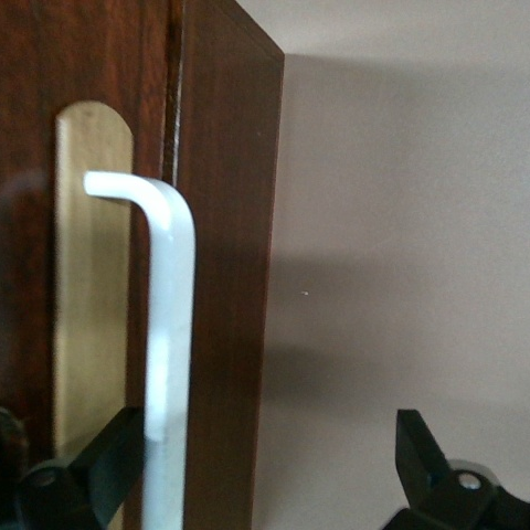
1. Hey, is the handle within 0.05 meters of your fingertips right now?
No.
